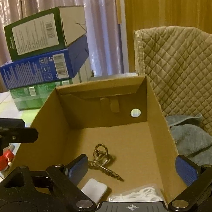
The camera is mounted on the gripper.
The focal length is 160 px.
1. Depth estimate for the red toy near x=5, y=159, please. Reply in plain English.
The photo places the red toy near x=5, y=159 at a depth of 33.7 cm.
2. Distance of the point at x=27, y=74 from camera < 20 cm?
No.
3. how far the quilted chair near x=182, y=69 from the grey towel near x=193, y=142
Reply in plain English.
Measured point to point, the quilted chair near x=182, y=69 and the grey towel near x=193, y=142 are 28.8 cm apart.
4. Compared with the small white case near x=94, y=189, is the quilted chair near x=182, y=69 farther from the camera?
Yes.
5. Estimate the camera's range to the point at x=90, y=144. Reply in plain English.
The estimated depth of the point at x=90, y=144 from the camera is 37.7 cm.
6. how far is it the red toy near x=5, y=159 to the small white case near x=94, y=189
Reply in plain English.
The 3D distance between the red toy near x=5, y=159 and the small white case near x=94, y=189 comes to 24.9 cm.
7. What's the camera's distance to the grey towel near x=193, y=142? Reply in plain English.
The range from the camera to the grey towel near x=193, y=142 is 54.7 cm.
